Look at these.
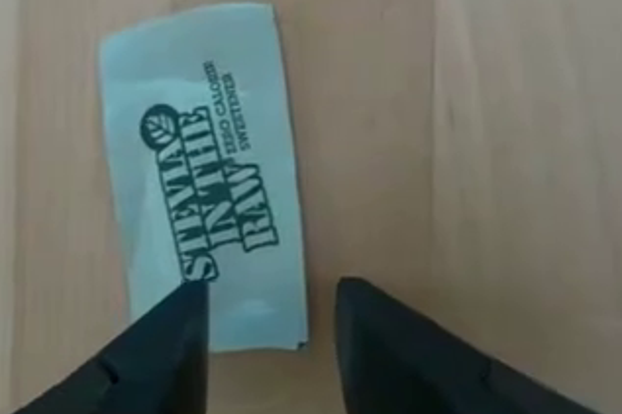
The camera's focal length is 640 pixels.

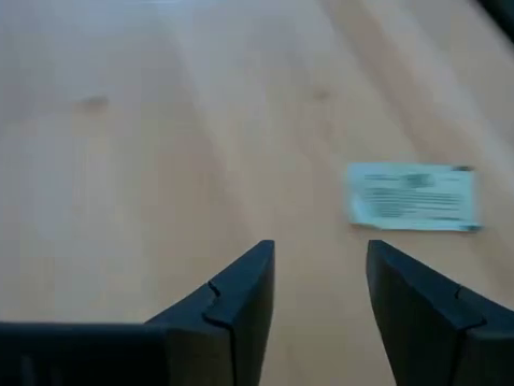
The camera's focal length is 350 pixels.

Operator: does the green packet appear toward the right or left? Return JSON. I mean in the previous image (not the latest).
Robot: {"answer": "left"}
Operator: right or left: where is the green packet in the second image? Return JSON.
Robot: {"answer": "right"}
